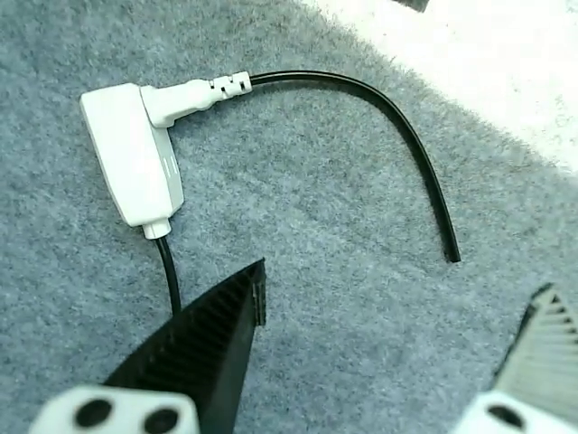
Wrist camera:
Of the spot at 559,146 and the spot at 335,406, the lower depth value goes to the spot at 559,146.
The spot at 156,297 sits 18.4 cm from the camera.
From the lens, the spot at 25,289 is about 18.6 cm away.
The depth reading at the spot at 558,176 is 16.4 cm.
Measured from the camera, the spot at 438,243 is 17.3 cm away.
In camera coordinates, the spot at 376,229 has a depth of 17.2 cm.
